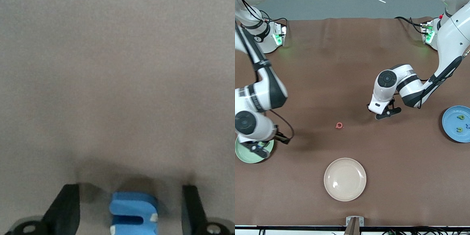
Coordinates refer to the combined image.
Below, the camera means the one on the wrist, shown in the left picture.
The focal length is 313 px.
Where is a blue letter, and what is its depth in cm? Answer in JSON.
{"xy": [132, 227], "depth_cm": 15.3}
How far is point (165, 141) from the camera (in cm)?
15.0
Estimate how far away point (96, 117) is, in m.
0.15
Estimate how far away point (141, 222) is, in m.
0.15
